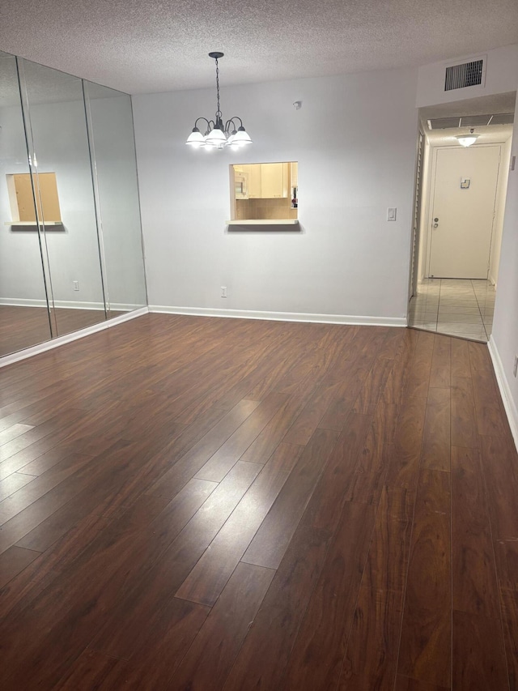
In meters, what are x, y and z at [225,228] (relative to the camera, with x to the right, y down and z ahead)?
(-0.41, -1.42, 6.11)

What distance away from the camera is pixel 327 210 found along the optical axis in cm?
570

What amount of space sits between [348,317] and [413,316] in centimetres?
97

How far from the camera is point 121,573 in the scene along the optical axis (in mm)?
1887

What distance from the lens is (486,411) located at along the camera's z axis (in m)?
3.32

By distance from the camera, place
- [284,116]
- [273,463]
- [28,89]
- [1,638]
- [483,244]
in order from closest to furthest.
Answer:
[1,638], [273,463], [28,89], [284,116], [483,244]

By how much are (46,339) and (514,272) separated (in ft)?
13.9

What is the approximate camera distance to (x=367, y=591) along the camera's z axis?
5.82ft

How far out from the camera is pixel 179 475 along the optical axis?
8.48ft

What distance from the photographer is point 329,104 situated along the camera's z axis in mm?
5418

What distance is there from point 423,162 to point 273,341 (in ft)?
14.1

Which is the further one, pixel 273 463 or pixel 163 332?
pixel 163 332

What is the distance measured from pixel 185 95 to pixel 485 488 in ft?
17.4

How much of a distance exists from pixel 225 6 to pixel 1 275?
283 centimetres

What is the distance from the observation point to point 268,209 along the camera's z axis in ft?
26.1

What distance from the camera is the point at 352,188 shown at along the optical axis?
5562 millimetres

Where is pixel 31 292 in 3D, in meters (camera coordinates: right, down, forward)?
(-2.15, -0.51, 4.77)

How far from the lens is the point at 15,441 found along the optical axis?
3000 mm

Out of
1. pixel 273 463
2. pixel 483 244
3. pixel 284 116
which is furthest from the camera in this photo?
pixel 483 244

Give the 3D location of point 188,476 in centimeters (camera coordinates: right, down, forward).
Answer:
(-36, 67, 258)

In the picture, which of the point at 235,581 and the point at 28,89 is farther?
the point at 28,89

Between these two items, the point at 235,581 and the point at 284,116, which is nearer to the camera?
the point at 235,581

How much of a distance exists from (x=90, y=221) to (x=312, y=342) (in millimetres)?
2769
